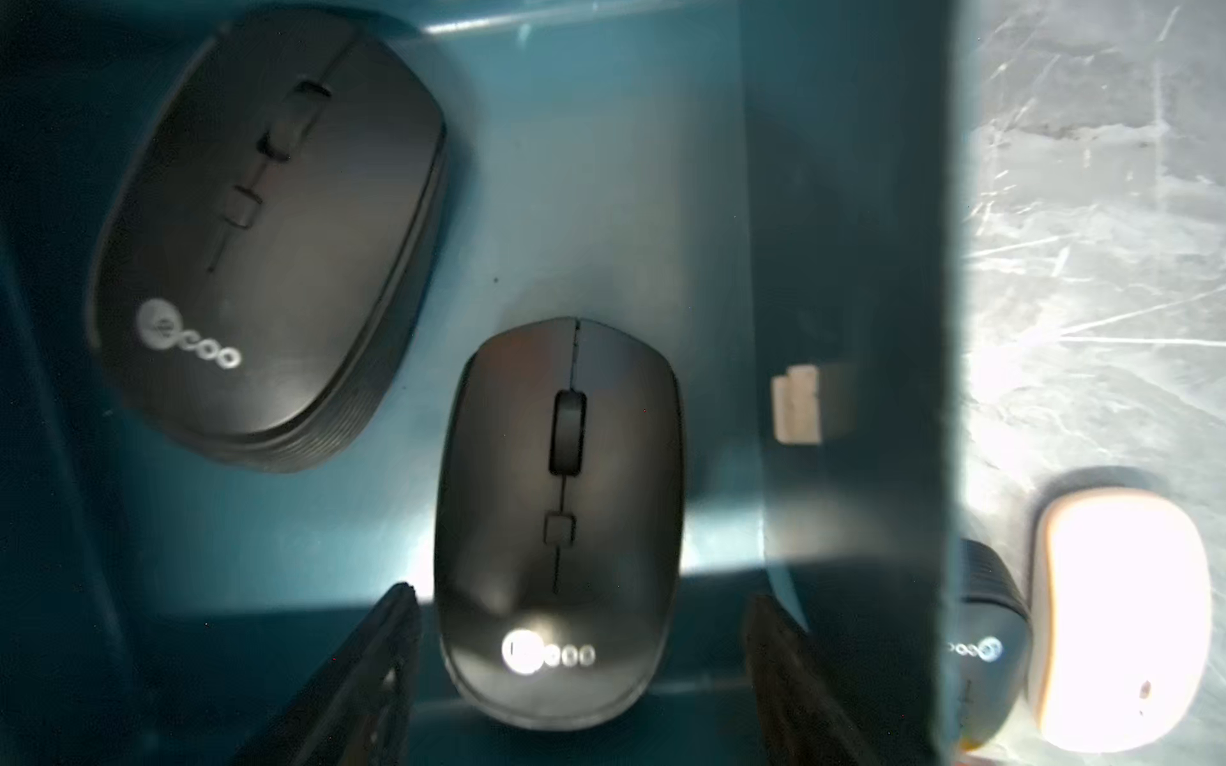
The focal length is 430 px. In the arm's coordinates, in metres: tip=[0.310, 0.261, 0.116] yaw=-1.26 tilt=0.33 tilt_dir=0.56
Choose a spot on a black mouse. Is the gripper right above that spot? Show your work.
Black mouse: pixel (560, 523)
Where the gripper would land: (602, 619)
Error right in the picture: about -0.009 m
Error up in the picture: about 0.022 m
Picture right, in the arm's axes = (cos(yaw), sin(yaw)) = (cos(-1.26), sin(-1.26)) = (0.306, -0.952)
Picture up, in the arm's axes = (-sin(yaw), cos(yaw)) = (0.952, 0.306)
Move = error right * picture right + error up * picture up = -0.009 * (0.306, -0.952) + 0.022 * (0.952, 0.306) = (0.018, 0.015) m
New position = tip + move = (0.310, 0.261) + (0.018, 0.015) = (0.328, 0.276) m
Length of the move = sqrt(0.018^2 + 0.015^2) = 0.023 m
Lined up (within 0.02 m)? 0.023 >= 0.02, so no
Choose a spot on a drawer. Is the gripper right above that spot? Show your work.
Drawer: pixel (597, 200)
Where the gripper would land: (602, 619)
Error right in the picture: about -0.004 m
Error up in the picture: about 0.089 m
Picture right, in the arm's axes = (cos(yaw), sin(yaw)) = (cos(-1.26), sin(-1.26)) = (0.306, -0.952)
Picture up, in the arm's axes = (-sin(yaw), cos(yaw)) = (0.952, 0.306)
Move = error right * picture right + error up * picture up = -0.004 * (0.306, -0.952) + 0.089 * (0.952, 0.306) = (0.084, 0.031) m
New position = tip + move = (0.310, 0.261) + (0.084, 0.031) = (0.394, 0.292) m
Length of the move = sqrt(0.084^2 + 0.031^2) = 0.090 m
Lined up (within 0.02 m)? 0.090 >= 0.02, so no
